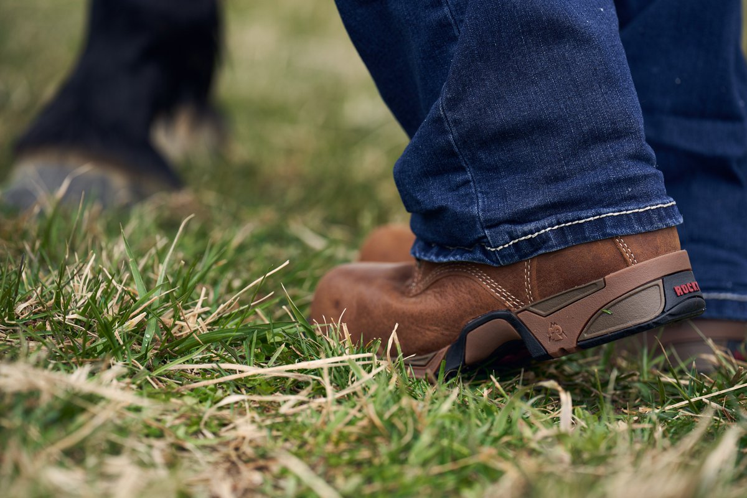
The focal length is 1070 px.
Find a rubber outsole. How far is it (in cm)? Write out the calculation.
Position in the image: (576, 311)
Edges: (412, 371), (695, 282)
Size in the image = sqrt((695 - 412)^2 + (371 - 282)^2) = 297 px
Physical size ≈ 21.6 cm
Depth = focal length * physical size / size in the image = 1070 * 21.6 / 297 = 77.8 cm
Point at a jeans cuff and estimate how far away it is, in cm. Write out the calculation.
Position in the image: (558, 234)
Edges: (412, 254), (679, 212)
Size in the image = sqrt((679 - 412)^2 + (254 - 212)^2) = 270 px
Physical size ≈ 19.8 cm
Depth = focal length * physical size / size in the image = 1070 * 19.8 / 270 = 78.5 cm
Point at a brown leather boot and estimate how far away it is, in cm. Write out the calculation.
Position in the image: (515, 302)
Edges: (311, 317), (697, 284)
Size in the image = sqrt((697 - 311)^2 + (317 - 284)^2) = 387 px
Physical size ≈ 29.3 cm
Depth = focal length * physical size / size in the image = 1070 * 29.3 / 387 = 81.0 cm
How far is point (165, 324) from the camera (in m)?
0.798
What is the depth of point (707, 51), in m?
0.953
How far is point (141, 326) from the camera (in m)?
0.797
